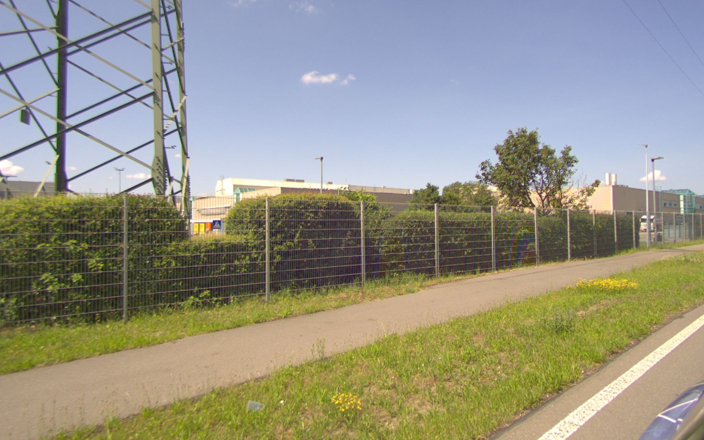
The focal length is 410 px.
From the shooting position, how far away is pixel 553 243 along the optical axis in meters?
15.7

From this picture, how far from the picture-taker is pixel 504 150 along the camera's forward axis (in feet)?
56.5

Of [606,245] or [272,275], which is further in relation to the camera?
[606,245]

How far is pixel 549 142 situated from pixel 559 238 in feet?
11.7

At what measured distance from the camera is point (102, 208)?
23.3 feet

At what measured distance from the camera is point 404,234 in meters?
10.4

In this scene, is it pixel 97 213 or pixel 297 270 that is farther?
pixel 297 270

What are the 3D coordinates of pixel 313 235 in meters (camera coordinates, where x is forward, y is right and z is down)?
(9.33, -0.89, 0.35)

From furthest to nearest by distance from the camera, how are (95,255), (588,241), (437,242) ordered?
(588,241) → (437,242) → (95,255)

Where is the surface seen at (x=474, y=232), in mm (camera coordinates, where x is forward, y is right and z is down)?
(12490, 3723, 361)

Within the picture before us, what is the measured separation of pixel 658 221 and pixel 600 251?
6.81 meters

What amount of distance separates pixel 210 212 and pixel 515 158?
13.4 m

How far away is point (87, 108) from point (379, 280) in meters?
10.4

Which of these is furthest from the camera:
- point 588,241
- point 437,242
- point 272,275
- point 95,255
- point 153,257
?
point 588,241

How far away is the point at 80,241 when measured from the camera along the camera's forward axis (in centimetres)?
700

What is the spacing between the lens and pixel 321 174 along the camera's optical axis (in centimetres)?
2202

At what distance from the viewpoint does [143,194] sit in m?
7.76

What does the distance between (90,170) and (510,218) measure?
44.7 ft

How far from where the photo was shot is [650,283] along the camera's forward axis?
29.7ft

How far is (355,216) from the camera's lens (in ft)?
32.6

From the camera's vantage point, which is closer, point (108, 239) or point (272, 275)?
point (108, 239)

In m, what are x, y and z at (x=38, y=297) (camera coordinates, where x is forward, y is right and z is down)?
(6.75, -5.27, 1.25)

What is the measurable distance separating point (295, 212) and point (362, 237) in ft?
6.80
